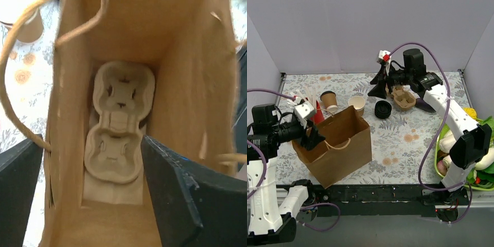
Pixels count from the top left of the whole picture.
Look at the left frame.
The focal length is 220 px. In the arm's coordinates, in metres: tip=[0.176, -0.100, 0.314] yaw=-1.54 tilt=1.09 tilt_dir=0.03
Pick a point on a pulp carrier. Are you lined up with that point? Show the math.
Pulp carrier: pixel (115, 123)
Spot straight below the gripper: (93, 153)
Offset right in the picture: about 0.040 m
Offset up in the picture: about 0.056 m
Picture right, in the arm's axes = (cos(yaw), sin(yaw)) = (cos(-1.54), sin(-1.54)) = (0.031, -1.000)
Picture up, in the arm's axes = (-sin(yaw), cos(yaw)) = (1.000, 0.031)
Move = offset right * picture right + offset up * picture up = 0.040 * (0.031, -1.000) + 0.056 * (1.000, 0.031) = (0.057, -0.038) m
Goal = tip + move = (0.176, -0.100) + (0.057, -0.038) = (0.233, -0.138) m
Distance to move = sqrt(0.057^2 + (-0.038)^2) = 0.069 m
Lined up (within 0.02 m)? 0.069 >= 0.02, so no
